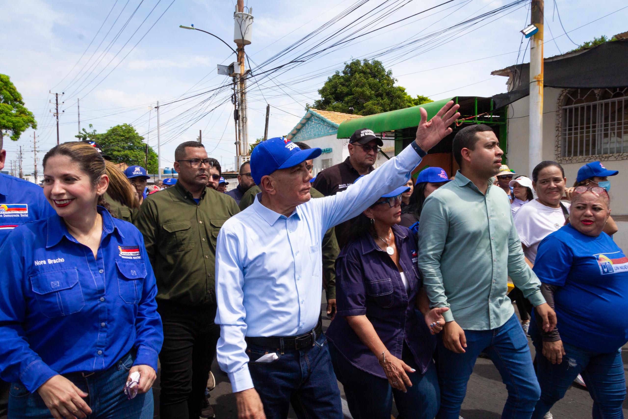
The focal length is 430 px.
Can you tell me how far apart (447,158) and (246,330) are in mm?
11428

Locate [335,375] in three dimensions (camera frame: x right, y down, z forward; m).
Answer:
(0.12, 0.94, 2.43)

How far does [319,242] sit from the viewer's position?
2.35 metres

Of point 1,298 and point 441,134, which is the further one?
point 441,134

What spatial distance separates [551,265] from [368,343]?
1449 millimetres

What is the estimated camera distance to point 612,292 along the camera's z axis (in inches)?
108

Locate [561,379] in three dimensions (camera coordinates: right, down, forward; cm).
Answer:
(163, 112, 282)

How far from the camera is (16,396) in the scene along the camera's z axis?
5.86 ft

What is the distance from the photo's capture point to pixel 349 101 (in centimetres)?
2773

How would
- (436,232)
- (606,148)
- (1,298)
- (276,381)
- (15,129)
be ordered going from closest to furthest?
(1,298) < (276,381) < (436,232) < (606,148) < (15,129)

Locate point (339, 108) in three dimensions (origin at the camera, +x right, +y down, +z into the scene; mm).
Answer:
(1658, -6591, 27875)

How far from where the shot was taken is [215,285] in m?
2.03

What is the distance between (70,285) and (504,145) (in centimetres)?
1087

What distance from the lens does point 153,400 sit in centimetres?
214

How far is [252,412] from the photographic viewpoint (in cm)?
185

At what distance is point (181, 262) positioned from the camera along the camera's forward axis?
3.01 metres

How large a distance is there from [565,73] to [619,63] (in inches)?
40.7

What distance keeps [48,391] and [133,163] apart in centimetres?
5748

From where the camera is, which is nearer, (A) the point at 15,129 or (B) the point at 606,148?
(B) the point at 606,148

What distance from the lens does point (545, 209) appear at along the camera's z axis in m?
3.92

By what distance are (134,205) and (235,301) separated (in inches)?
64.2

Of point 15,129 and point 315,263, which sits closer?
point 315,263

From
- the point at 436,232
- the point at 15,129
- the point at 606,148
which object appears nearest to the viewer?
the point at 436,232
